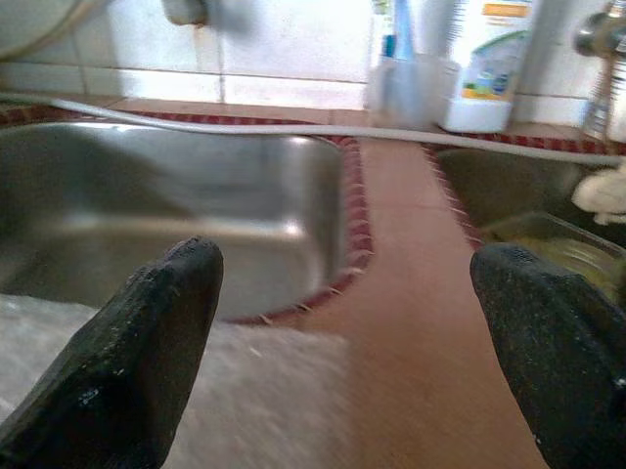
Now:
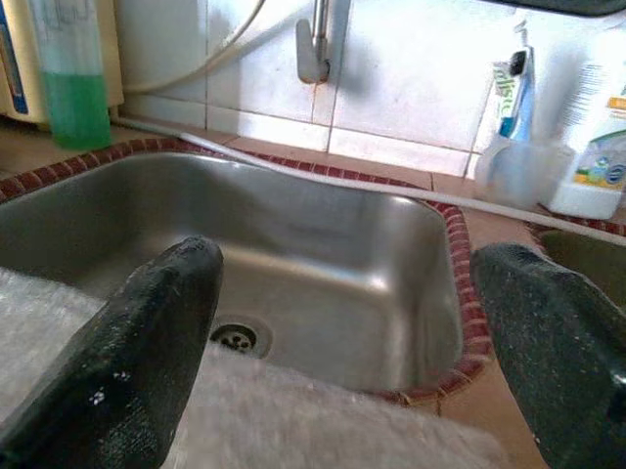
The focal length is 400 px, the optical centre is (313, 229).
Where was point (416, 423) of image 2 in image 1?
[258, 339]
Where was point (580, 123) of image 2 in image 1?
[461, 36]
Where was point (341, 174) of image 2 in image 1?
[236, 121]
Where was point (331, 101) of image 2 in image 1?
[216, 45]
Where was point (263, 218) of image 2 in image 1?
[164, 181]
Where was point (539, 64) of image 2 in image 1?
out of view
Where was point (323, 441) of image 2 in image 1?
hidden
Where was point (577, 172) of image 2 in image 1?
[465, 87]
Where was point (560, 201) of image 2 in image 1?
[453, 119]
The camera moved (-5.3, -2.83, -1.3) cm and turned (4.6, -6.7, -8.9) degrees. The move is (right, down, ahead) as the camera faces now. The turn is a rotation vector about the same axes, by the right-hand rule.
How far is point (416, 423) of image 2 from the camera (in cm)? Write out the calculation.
Same point in image 1: (258, 339)
Lens distortion: small
Corrected for the turn = (258, 339) rotated by (-4.6, 6.7, 8.9) degrees = (285, 366)
Disparity in x = 285 - 416 = -131 px
Pixels from centre = 285 - 313 = -28 px
Depth = (focal length × move right - pixels from centre × move ahead) / disparity = (400 × (-5.3) - (-28) × (-1.3)) / (-131) = (-2120 - 36.4) / (-131) = -2156.4 / (-131) = 16.5 cm
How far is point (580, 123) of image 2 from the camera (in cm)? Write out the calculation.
Same point in image 1: (461, 36)
Lens distortion: small
Corrected for the turn = (461, 36) rotated by (-4.6, 6.7, 8.9) degrees = (538, 94)
Disparity in x = 538 - 580 = -42 px
Pixels from centre = 538 - 313 = 225 px
Depth = (focal length × move right - pixels from centre × move ahead) / disparity = (400 × (-5.3) - 225 × (-1.3)) / (-42) = (-2120 - (-292.5)) / (-42) = -1827.5 / (-42) = 43.5 cm
